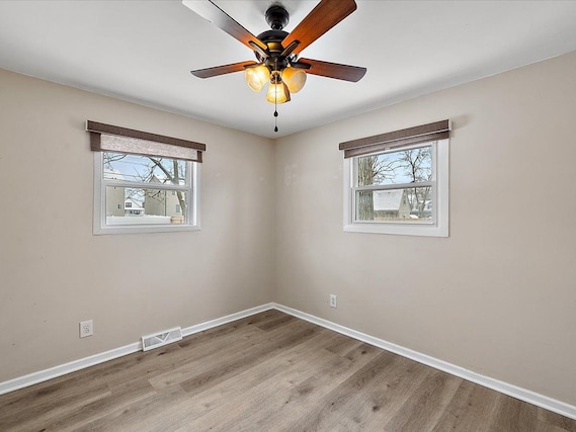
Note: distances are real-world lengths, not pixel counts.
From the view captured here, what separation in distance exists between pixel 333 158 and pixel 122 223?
2261mm

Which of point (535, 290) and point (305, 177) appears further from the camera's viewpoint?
point (305, 177)

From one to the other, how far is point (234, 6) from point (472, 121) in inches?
75.9

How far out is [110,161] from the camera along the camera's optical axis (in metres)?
2.61

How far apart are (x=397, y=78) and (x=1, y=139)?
299 cm

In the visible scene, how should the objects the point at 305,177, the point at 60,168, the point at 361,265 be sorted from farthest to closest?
1. the point at 305,177
2. the point at 361,265
3. the point at 60,168

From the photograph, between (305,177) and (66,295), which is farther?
(305,177)

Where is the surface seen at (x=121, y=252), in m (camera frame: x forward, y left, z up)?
(2.61, 1.53, -0.34)

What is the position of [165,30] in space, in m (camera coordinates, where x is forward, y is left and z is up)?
(1.66, 0.72, 1.09)

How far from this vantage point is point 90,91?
7.95ft

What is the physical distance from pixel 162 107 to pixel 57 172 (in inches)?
42.7

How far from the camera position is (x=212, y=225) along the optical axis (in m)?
3.27

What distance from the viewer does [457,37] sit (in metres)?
1.70

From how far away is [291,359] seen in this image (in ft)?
8.30

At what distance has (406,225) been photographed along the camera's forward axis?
103 inches

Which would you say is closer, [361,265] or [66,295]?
[66,295]

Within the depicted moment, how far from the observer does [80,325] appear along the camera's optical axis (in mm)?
2384

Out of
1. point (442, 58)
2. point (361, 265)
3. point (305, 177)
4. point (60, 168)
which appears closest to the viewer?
point (442, 58)

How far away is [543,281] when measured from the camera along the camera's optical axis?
6.28 feet

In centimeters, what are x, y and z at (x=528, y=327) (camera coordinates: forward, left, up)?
(196, -170, -78)

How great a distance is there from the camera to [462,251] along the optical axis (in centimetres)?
227

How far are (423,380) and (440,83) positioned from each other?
2.38 metres

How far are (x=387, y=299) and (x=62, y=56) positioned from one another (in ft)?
10.6
